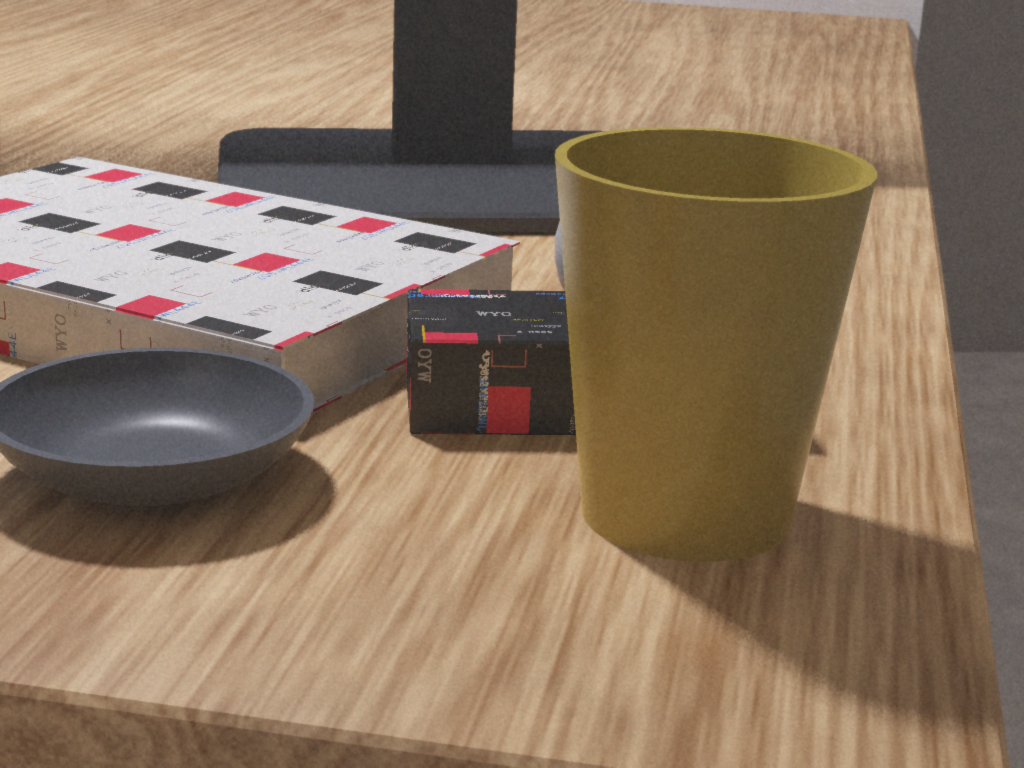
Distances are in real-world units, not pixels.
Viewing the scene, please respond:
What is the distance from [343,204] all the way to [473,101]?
10.4 cm

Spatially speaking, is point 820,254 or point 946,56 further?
point 946,56

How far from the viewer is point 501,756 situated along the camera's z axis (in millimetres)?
367

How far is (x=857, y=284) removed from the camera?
701 millimetres

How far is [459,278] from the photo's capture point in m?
0.61

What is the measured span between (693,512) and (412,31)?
1.353 feet

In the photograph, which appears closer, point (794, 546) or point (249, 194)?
point (794, 546)

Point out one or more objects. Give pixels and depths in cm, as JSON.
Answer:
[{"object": "bowl", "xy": [150, 423], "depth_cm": 51.8}]

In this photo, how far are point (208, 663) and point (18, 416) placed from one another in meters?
0.13

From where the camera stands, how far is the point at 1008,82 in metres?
2.90

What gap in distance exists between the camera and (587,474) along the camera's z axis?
467mm

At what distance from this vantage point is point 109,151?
865 mm

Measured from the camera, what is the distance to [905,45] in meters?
1.28

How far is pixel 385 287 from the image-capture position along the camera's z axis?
584 mm

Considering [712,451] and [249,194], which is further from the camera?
[249,194]

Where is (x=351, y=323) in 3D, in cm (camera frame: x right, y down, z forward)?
(-5.1, -1.9, 55.8)

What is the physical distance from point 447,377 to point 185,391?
79 millimetres

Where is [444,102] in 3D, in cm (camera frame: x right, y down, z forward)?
(-3.2, -13.2, 81.5)
